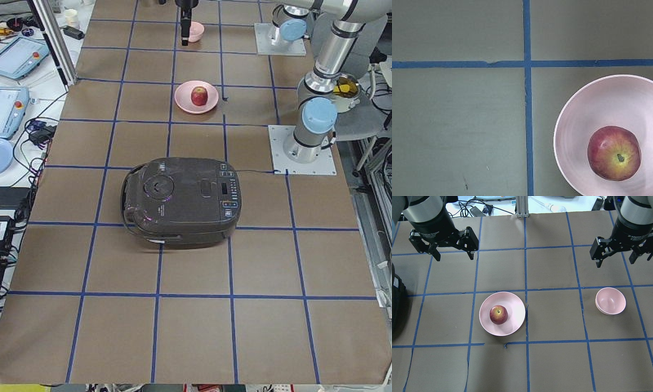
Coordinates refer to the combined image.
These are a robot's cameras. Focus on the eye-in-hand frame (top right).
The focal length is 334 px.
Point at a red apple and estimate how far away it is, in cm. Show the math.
Position in the image: (613, 153)
Endpoints: (614, 126), (614, 180)
Apparent size = 180 − 126 = 54 px
True size ≈ 7.4 cm
Depth = focal length × true size ÷ apparent size = 334 × 7.4 ÷ 54 = 45.8 cm
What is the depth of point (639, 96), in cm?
48.2
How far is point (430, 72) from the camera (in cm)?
49.1
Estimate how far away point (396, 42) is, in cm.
48.3
